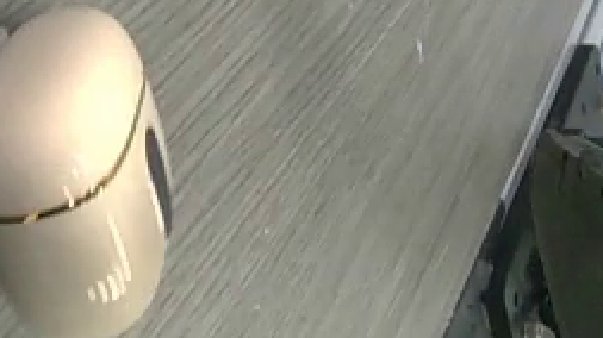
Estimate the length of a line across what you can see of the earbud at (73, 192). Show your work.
Actual size ≈ 4.8 cm
Opposite edges: (25, 24), (114, 335)
Size in pixels = √((114 - 25)² + (335 - 24)²) = 323 px
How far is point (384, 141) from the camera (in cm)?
29.6
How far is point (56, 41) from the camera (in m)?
0.14
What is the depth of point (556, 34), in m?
0.48
